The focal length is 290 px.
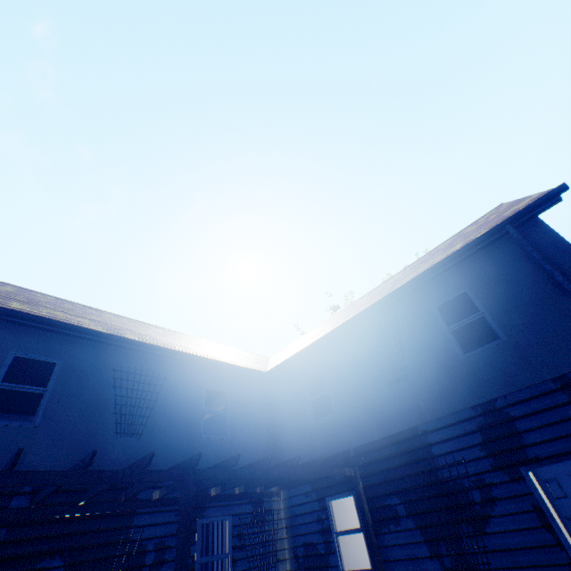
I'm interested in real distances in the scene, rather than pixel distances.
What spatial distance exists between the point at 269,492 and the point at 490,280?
8.86 m

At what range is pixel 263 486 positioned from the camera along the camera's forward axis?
8641mm

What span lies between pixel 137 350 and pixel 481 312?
31.0ft

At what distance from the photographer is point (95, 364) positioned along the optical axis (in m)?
7.71

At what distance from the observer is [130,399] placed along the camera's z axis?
7.82m

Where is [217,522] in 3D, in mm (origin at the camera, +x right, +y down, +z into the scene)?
(-1863, 6466, 7793)

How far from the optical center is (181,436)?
817cm

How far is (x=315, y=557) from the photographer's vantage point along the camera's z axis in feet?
25.2

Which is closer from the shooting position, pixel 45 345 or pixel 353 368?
pixel 45 345

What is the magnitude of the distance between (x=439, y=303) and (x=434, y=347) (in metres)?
1.19

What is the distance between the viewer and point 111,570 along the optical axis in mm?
5793

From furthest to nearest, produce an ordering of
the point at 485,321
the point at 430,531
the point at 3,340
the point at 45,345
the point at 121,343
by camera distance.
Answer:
the point at 485,321
the point at 121,343
the point at 45,345
the point at 3,340
the point at 430,531

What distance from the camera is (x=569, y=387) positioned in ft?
17.6

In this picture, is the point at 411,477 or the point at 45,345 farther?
the point at 45,345

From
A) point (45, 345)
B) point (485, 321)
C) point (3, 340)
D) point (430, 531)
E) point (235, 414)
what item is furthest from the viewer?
point (485, 321)

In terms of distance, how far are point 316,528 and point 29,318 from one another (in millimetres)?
9293

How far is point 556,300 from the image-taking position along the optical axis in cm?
597

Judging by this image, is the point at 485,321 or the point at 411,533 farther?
the point at 485,321

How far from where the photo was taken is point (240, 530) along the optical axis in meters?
7.84

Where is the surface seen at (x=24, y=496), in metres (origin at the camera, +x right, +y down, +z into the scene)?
(-5.08, 4.11, 5.55)

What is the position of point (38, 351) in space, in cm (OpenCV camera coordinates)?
(-607, 161, 702)

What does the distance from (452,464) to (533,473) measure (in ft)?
4.61

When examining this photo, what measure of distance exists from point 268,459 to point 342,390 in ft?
12.7
